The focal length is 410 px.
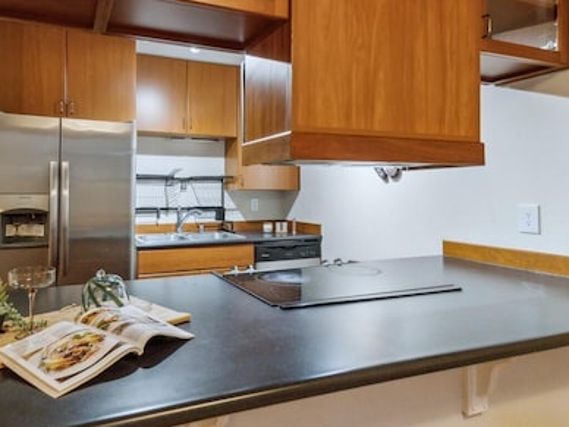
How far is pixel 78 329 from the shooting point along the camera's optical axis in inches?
35.3

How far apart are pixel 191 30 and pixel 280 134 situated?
1.51ft

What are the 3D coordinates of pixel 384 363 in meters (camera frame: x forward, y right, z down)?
(0.92, 0.20, 0.31)

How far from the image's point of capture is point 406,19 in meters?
1.38

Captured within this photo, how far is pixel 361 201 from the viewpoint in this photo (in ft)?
10.0

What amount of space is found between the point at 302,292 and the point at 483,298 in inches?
23.3

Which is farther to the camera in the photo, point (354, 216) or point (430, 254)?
point (354, 216)

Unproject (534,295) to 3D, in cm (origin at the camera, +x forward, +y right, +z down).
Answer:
(157, 83, 28)

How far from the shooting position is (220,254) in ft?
10.4

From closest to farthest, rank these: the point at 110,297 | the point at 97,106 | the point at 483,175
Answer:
the point at 110,297, the point at 483,175, the point at 97,106

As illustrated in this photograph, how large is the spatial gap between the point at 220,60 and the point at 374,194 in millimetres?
1761

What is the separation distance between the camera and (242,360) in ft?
2.92

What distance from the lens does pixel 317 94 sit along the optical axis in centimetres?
125

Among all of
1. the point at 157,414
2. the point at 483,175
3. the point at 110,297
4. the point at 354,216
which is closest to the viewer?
the point at 157,414

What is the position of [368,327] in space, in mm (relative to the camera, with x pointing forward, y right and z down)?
(1155, 212, 300)

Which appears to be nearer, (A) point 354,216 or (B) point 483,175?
(B) point 483,175

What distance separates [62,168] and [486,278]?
2.27m

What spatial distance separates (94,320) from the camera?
975mm

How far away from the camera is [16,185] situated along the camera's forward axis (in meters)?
2.18

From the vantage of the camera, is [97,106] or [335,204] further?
[335,204]

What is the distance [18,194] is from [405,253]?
2324mm

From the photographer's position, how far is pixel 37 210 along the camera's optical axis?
2243mm

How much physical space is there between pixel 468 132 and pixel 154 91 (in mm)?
2517
